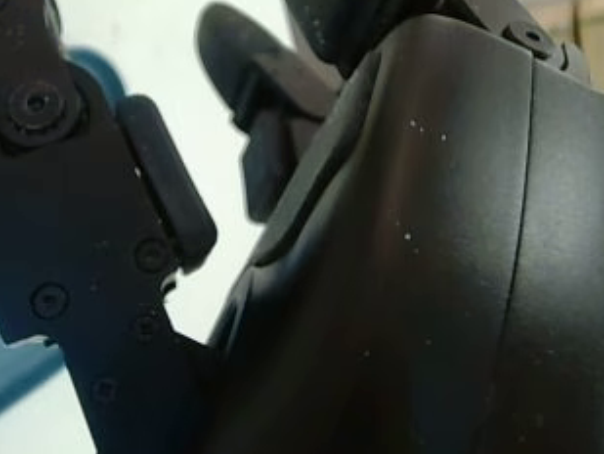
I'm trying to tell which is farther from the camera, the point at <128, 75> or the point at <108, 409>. The point at <128, 75>
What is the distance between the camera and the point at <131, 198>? 75 millimeters
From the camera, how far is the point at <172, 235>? 77 millimeters
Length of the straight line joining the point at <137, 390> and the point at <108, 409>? 4 millimeters
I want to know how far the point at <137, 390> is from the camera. 71 millimeters
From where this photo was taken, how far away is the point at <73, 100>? 74 millimeters
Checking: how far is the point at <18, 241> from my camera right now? 71 millimeters
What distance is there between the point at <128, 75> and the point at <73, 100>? 277 millimeters
